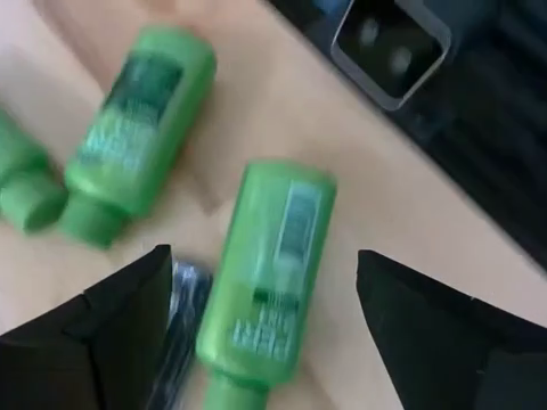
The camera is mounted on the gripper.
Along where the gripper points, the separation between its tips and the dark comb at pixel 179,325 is 4.9 centimeters.
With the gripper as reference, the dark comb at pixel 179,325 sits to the left.
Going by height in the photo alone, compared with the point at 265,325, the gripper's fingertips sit higher.
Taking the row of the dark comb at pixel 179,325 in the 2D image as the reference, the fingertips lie above it.
